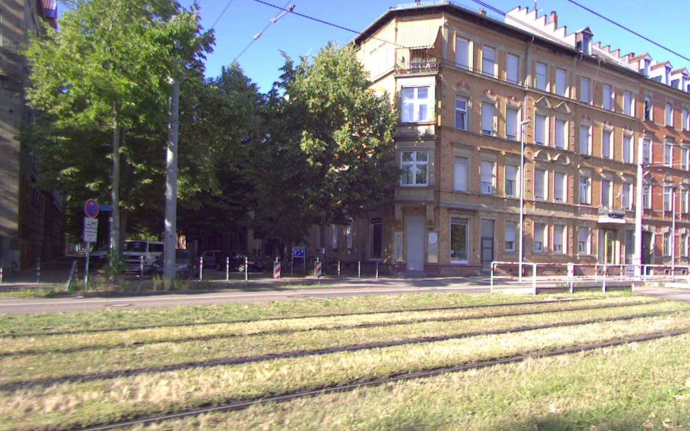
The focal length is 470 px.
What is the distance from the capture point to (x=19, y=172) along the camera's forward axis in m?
27.7

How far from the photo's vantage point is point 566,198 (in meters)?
34.5

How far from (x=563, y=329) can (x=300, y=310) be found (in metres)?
5.25

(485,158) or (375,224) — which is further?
(375,224)

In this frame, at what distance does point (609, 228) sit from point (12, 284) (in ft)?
129

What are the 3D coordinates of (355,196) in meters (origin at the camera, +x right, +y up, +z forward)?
(0.62, 1.00, 26.01)

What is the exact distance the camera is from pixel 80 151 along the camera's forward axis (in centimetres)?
2160

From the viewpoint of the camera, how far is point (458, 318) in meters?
9.02

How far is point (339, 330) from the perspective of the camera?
7.24 meters

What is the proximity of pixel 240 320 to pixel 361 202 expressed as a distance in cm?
1842

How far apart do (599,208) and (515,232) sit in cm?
898

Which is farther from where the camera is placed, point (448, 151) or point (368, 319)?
point (448, 151)

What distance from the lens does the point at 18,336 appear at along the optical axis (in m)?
6.65

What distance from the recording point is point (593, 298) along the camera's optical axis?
43.5ft

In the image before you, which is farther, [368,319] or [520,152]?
[520,152]

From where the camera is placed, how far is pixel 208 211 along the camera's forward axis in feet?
142

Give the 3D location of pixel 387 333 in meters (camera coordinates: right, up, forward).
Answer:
(0.67, -1.78, 7.35)

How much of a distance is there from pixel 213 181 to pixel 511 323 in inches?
713

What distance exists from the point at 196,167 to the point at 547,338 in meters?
19.3

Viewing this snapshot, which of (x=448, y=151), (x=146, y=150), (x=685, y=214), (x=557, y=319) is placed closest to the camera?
(x=557, y=319)

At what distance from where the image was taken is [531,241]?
109 feet

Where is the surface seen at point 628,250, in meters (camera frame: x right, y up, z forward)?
(23.67, -2.78, 38.52)

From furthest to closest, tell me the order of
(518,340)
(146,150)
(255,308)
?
1. (146,150)
2. (255,308)
3. (518,340)
